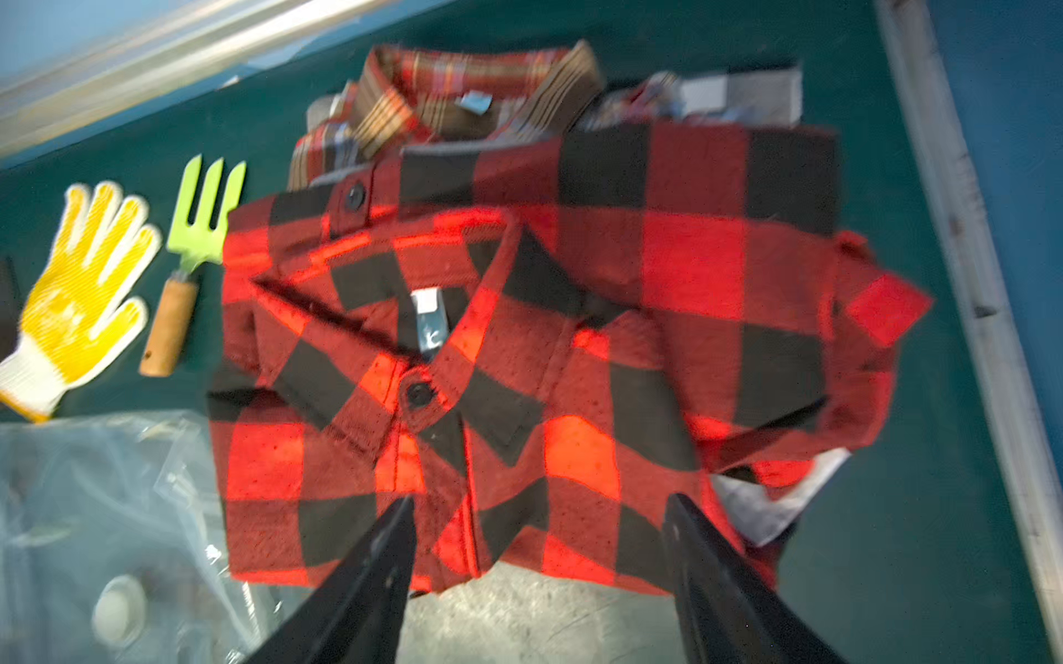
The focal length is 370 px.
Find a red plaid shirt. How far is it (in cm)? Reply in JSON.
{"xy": [677, 333], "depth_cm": 16.4}
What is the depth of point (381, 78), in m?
0.257
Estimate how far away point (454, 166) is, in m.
0.187
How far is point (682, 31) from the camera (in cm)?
27.5
